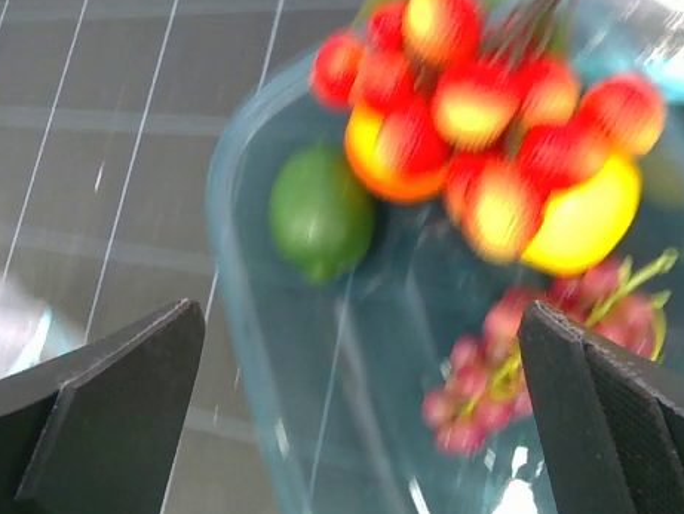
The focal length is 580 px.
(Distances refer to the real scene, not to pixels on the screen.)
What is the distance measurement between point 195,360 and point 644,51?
322mm

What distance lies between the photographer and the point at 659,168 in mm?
331

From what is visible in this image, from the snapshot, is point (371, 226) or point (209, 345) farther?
point (209, 345)

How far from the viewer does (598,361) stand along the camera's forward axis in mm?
102

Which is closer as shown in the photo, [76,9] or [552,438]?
[552,438]

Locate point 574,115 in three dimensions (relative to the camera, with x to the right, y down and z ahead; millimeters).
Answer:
(108, -65, 262)

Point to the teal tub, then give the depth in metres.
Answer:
[226, 265], 0.340 metres

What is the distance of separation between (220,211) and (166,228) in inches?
4.85

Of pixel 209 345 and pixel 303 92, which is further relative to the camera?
pixel 209 345

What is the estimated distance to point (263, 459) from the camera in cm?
38.9

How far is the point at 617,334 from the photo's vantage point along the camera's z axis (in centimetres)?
28.5

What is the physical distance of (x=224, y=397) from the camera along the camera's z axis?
408mm

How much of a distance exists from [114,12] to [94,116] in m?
0.10

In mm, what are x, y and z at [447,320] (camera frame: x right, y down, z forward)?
(66, 40, 363)

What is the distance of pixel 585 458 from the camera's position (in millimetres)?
106

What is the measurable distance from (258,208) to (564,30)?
213 millimetres

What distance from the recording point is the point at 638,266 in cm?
32.9

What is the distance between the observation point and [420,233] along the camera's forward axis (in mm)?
380
